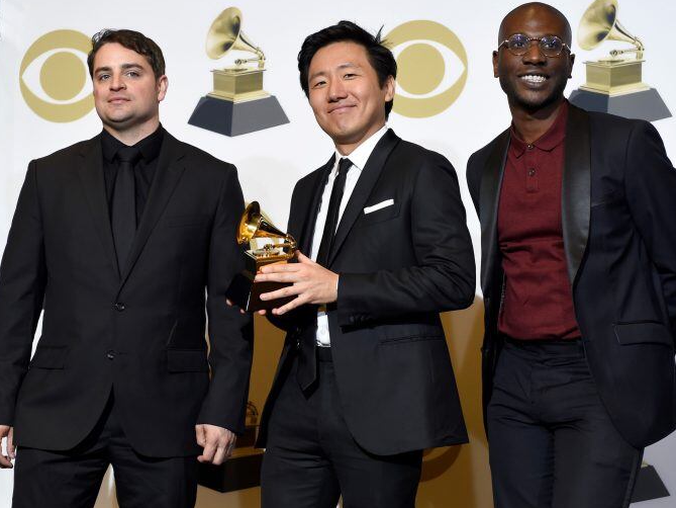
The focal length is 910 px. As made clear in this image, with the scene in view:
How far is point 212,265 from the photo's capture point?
2640 mm

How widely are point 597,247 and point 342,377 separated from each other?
727 millimetres

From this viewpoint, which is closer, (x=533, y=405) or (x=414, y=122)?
(x=533, y=405)

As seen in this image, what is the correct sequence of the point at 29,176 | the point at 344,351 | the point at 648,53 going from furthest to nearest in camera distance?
the point at 648,53
the point at 29,176
the point at 344,351

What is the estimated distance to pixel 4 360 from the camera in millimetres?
2600

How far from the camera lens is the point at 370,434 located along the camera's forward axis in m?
2.27

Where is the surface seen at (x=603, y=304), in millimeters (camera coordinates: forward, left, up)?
(2263, -664, -125)

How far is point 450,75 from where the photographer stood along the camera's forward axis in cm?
415

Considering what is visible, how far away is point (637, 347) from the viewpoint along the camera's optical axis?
2257 millimetres

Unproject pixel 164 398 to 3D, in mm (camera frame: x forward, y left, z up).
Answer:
(2509, 480, -398)

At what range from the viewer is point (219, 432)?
8.24 ft

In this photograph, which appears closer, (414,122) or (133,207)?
(133,207)

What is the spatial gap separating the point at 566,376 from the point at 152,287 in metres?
1.14

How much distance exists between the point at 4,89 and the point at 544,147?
3.04 metres

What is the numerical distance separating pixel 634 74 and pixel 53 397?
9.33 feet

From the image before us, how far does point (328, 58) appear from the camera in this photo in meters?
2.59

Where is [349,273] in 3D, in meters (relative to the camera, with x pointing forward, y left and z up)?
(2.33, -0.03, -0.05)

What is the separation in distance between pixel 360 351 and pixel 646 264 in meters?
0.79

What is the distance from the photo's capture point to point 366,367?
2309 mm

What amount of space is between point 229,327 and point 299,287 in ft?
1.41

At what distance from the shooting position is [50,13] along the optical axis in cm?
446

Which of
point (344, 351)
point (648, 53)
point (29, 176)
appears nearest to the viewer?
point (344, 351)
